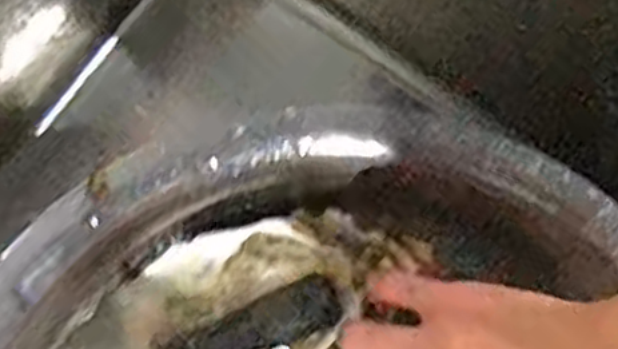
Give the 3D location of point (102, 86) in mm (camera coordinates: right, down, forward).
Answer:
(-133, -57, 620)

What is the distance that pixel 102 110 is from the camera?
2.036 ft

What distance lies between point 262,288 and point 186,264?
0.140ft

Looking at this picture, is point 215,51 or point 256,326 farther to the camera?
point 215,51

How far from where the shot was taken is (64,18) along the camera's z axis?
0.602m

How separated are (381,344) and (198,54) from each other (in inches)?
10.47

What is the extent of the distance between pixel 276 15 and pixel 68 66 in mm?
137

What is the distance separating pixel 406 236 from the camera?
1.722ft

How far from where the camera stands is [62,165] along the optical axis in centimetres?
61.8

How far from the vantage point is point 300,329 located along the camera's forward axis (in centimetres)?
51.5

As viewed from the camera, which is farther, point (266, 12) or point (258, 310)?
point (266, 12)

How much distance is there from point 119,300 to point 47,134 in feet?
0.487

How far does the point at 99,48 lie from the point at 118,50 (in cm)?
1.2

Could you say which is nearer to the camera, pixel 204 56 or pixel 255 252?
pixel 255 252

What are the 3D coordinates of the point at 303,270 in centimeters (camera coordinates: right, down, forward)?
(-0.3, 5.1, 51.6)

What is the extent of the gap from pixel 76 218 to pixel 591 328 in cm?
24.4

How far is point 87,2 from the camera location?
0.605 m

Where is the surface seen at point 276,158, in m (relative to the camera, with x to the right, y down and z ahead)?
(-0.016, -0.008, 0.487)

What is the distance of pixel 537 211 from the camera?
1.616 ft

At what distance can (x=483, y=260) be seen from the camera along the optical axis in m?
0.514

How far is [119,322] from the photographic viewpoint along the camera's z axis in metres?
0.513
